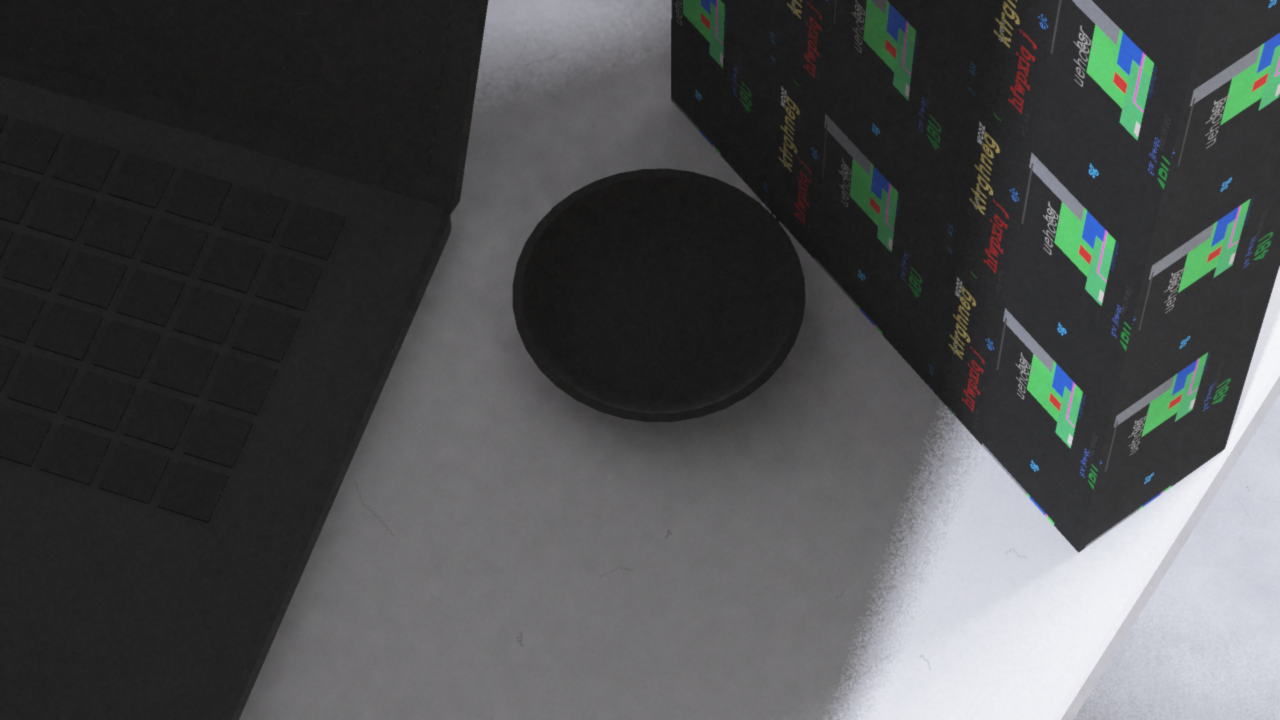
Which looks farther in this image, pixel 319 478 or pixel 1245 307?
pixel 319 478

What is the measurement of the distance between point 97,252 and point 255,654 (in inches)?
5.74

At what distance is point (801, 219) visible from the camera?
1092mm

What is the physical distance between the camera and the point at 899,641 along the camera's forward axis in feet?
3.412

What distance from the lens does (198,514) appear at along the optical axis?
1.047 meters

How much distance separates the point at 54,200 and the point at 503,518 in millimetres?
175

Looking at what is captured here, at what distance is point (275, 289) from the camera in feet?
3.556

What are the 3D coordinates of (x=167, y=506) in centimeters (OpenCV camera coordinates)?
(-13.9, 4.3, 104.8)

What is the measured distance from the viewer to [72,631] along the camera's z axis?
1030 mm

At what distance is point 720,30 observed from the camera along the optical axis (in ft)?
3.485

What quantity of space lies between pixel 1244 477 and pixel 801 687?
30.58 inches

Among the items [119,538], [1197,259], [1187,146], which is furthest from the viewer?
[119,538]

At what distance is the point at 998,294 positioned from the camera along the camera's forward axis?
0.996m

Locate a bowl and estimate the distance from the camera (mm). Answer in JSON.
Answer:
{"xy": [658, 295], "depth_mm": 1092}

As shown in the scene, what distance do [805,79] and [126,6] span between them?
0.717ft

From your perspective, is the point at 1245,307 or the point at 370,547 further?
the point at 370,547

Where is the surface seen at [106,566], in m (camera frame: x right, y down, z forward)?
(-0.156, 0.060, 1.040)

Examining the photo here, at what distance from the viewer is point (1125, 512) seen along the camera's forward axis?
1.053m
